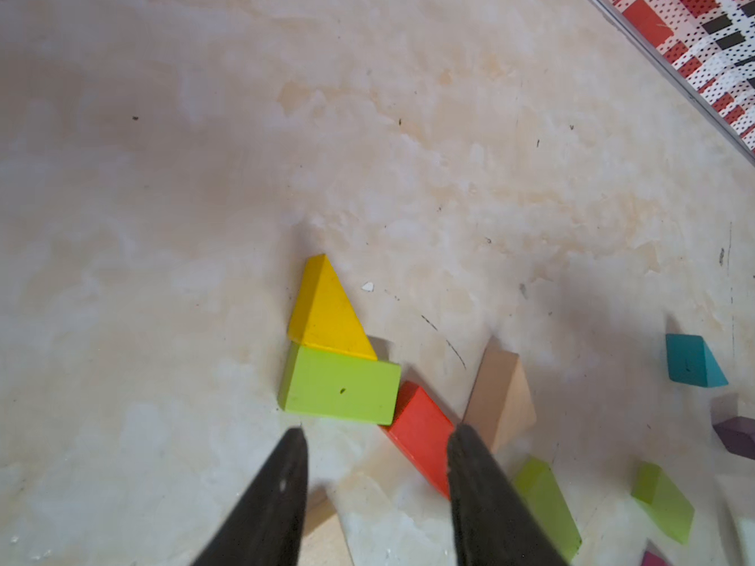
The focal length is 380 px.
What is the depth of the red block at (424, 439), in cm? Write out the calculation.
True size ≈ 3.1 cm
Edges: (405, 456), (449, 419)
Size in the image = √((449 - 405)² + (456 - 419)²) = 57 px
Depth = focal length × true size / size in the image = 380 × 3.1 / 57 = 20.7 cm
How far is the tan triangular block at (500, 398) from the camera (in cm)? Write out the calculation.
True size ≈ 3.9 cm
Edges: (472, 389), (533, 409)
Size in the image = √((533 - 472)² + (409 - 389)²) = 64 px
Depth = focal length × true size / size in the image = 380 × 3.9 / 64 = 23.2 cm
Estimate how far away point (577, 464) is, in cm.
28.4
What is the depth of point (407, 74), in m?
0.255
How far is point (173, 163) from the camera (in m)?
0.184
